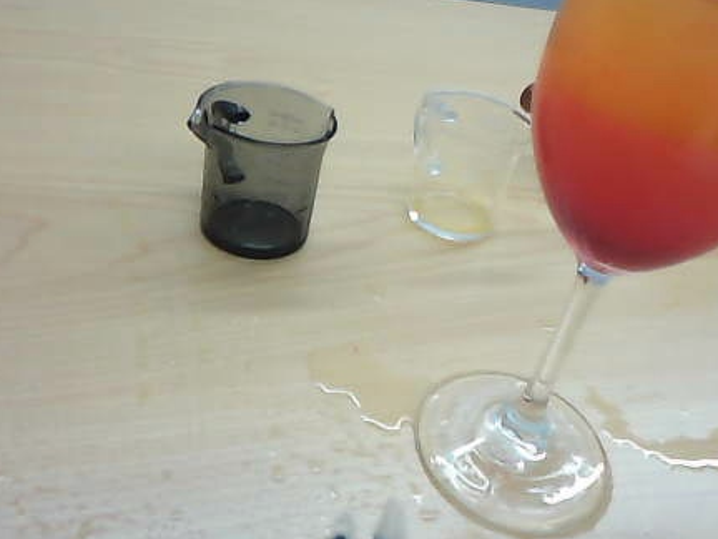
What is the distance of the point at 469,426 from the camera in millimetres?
283

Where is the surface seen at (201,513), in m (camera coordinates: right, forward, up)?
(-0.048, 0.240, -0.075)

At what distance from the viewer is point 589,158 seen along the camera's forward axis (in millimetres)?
184

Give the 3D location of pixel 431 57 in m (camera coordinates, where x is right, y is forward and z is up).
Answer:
(0.057, 0.596, 0.169)

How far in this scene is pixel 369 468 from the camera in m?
0.265

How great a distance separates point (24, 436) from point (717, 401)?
276 millimetres

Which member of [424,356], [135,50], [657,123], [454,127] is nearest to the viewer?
[657,123]

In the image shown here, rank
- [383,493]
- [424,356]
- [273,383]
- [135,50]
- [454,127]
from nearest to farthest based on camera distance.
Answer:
[383,493]
[273,383]
[424,356]
[454,127]
[135,50]

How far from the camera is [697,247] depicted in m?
0.190

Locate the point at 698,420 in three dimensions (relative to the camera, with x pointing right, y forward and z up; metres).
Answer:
(0.147, 0.316, -0.065)

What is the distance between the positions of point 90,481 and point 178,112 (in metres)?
0.253

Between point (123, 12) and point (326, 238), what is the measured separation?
0.908 feet

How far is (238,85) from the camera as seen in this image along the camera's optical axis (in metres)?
0.350

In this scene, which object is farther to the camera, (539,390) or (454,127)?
(454,127)

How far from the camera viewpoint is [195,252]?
34.3 centimetres

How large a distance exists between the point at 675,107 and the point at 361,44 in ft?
1.480

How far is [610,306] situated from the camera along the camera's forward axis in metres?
0.370

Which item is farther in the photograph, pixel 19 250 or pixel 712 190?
pixel 19 250

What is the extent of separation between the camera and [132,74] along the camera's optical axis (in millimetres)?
468

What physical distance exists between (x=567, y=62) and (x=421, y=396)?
0.155 meters

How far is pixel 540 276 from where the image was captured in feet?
1.244

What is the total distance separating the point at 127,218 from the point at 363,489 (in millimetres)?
173
